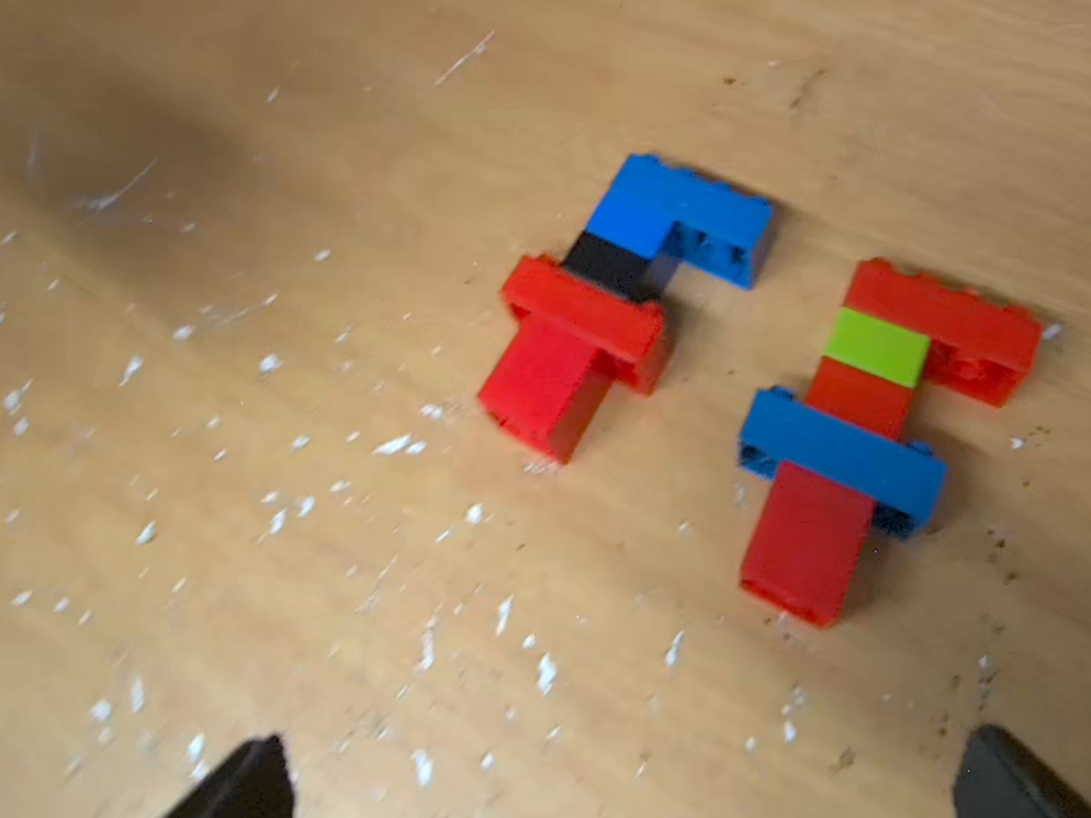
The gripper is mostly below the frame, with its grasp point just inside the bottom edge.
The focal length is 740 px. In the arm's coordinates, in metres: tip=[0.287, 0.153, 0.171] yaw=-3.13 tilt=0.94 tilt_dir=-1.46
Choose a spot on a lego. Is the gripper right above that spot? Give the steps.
Lego: at (844, 452)
Spot straight below the gripper: (675, 764)
Error right in the image ≈ 0.058 m
Error up in the image ≈ 0.084 m
Image right, in the arm's axes = (cos(yaw), sin(yaw)) = (cos(-3.13), sin(-3.13)) = (-1.000, -0.012)
Image up, in the arm's axes = (-sin(yaw), cos(yaw)) = (0.012, -1.000)
Move = error right × image right + error up × image up = 0.058 × (-1.000, -0.012) + 0.084 × (0.012, -1.000) = (-0.057, -0.085) m
Target = tip + move = (0.287, 0.153) + (-0.057, -0.085) = (0.230, 0.068) m
Distance to move = √((-0.057)² + (-0.085)²) = 0.102 m
Lined up (within 0.02 m)? 0.102 ≥ 0.02, so no
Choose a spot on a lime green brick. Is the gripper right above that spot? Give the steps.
Lime green brick: at (873, 347)
Spot straight below the gripper: (675, 764)
Error right in the image ≈ 0.072 m
Error up in the image ≈ 0.118 m
Image right, in the arm's axes = (cos(yaw), sin(yaw)) = (cos(-3.13), sin(-3.13)) = (-1.000, -0.012)
Image up, in the arm's axes = (-sin(yaw), cos(yaw)) = (0.012, -1.000)
Move = error right × image right + error up × image up = 0.072 × (-1.000, -0.012) + 0.118 × (0.012, -1.000) = (-0.071, -0.119) m
Target = tip + move = (0.287, 0.153) + (-0.071, -0.119) = (0.216, 0.034) m
Distance to move = √((-0.071)² + (-0.119)²) = 0.139 m
Lined up (within 0.02 m)? 0.139 ≥ 0.02, so no
